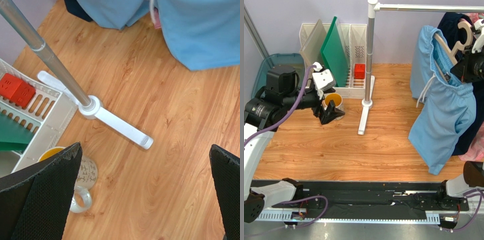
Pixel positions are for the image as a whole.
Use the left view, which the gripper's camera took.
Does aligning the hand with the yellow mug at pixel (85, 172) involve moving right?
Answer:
no
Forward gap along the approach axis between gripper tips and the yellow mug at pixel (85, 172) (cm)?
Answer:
around 11.7 cm
